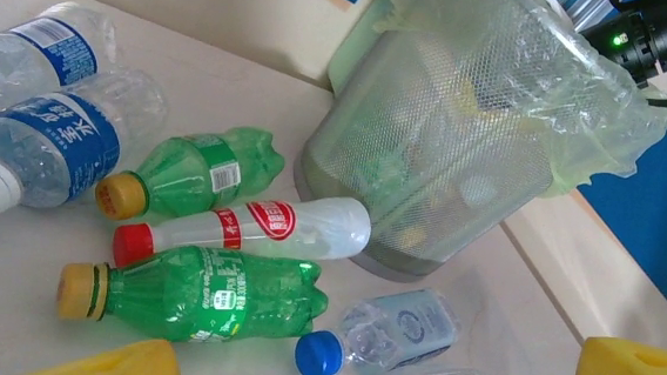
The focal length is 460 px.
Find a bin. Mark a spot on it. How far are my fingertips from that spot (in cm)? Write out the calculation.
Where the fingertips would meet: pixel (377, 363), depth: about 9.4 cm
Bin: pixel (462, 146), depth: about 38.6 cm
Ahead = object depth - fingertip depth = 38.6 - 9.4 = 29.2 cm
Right of the fingertips: about 7.6 cm
Down from the fingertips: about -7.2 cm
Straight-line distance = sqrt(ahead^2 + right^2 + down^2) = sqrt(29.2^2 + 7.6^2 + (-7.2)^2) = 31.0 cm
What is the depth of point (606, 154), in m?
0.376
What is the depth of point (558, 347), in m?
0.642
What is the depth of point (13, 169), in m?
0.253
